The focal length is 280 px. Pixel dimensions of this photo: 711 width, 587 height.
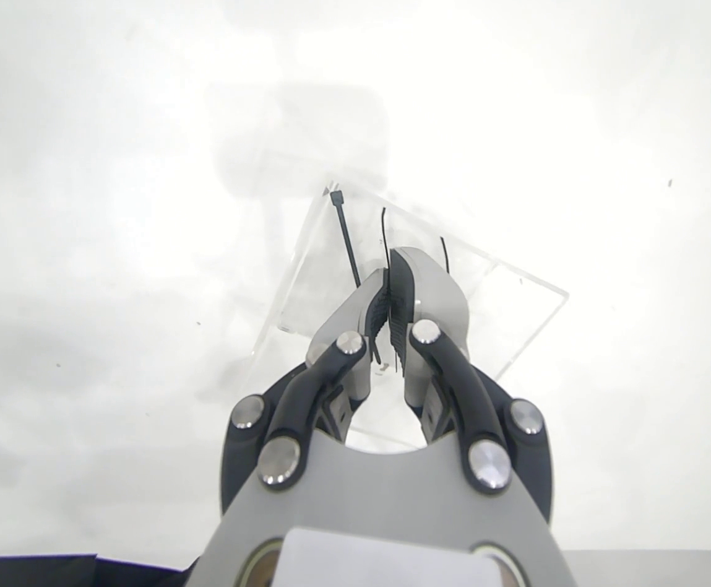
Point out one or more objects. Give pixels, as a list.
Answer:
- zip tie (346, 238)
- clear acrylic stand (525, 306)

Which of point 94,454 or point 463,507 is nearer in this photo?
point 463,507

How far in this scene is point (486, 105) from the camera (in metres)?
0.094

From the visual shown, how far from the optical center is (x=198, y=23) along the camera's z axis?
89 mm

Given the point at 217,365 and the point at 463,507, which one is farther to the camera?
the point at 217,365

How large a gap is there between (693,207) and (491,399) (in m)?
0.146

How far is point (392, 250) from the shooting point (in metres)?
0.120

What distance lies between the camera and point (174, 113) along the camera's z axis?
0.337 ft

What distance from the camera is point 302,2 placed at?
8.4 centimetres

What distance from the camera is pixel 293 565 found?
1.99 inches

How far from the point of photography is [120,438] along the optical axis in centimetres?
19.3

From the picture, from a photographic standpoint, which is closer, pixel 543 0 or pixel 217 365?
pixel 543 0

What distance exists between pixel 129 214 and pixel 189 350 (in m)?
0.071

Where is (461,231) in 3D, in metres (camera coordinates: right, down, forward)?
(0.049, -0.029, 0.120)

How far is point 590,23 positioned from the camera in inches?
3.13

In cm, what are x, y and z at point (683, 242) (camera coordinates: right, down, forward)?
(16.4, -2.5, 11.7)

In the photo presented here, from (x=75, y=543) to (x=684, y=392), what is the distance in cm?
45.6

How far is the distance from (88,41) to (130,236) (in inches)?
2.67
